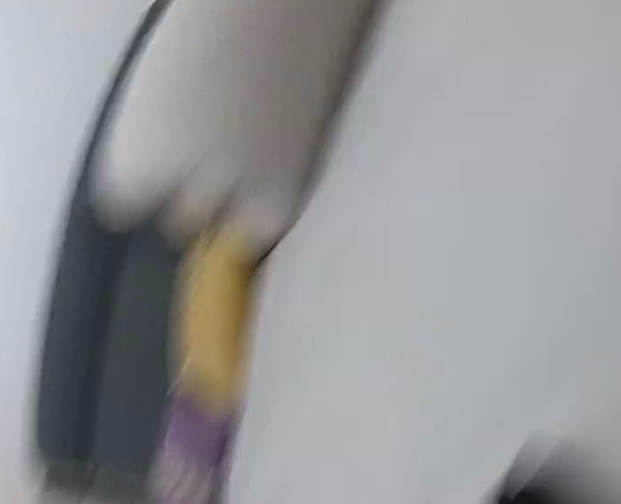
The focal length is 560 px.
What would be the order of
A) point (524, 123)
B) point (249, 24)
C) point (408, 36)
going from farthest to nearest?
point (249, 24), point (408, 36), point (524, 123)

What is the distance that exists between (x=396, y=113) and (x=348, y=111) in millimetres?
314

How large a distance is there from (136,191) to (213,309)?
37.8 cm

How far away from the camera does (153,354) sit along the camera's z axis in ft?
6.346

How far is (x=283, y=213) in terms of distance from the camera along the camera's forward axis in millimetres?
976

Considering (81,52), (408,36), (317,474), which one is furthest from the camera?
(81,52)

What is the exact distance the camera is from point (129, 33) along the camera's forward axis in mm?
2053

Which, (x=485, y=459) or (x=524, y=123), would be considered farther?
(x=524, y=123)

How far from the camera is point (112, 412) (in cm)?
190.8

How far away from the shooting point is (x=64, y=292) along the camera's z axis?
1904mm

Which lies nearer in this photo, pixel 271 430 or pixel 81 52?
pixel 271 430

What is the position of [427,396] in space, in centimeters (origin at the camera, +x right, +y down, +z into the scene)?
(6.9, 8.6, 31.9)

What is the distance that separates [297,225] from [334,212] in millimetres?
276

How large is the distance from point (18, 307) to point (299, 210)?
151.8 centimetres

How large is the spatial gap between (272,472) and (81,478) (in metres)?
1.543

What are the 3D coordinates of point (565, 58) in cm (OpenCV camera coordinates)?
(13.1, -11.4, 27.6)

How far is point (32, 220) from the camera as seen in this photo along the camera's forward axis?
1.984 m

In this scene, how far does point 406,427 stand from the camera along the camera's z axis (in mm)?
336

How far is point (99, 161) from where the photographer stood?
6.362 ft

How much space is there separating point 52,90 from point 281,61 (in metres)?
1.539

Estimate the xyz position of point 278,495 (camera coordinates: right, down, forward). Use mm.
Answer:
(-51, 294, 647)

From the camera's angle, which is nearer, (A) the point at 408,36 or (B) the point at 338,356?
(B) the point at 338,356

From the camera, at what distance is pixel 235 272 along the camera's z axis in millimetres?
1274
